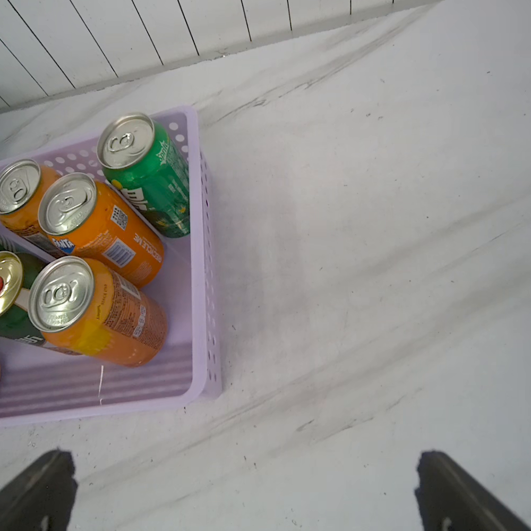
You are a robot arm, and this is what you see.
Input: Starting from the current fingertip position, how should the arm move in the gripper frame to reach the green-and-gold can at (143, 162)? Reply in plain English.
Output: 0.086 metres left, 0.029 metres up and 0.234 metres forward from the fingertips.
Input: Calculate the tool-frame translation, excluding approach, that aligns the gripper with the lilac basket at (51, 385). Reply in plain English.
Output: Aligning the claw with the lilac basket at (51, 385) in the gripper frame takes 0.201 metres left and 0.177 metres down.
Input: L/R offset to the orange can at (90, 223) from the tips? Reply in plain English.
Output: Estimate: 0.125 metres left.
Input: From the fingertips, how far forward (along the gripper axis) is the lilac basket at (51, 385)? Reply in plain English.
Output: About 0.213 metres.
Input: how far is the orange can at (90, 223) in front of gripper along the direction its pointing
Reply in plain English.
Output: Around 0.204 metres forward.
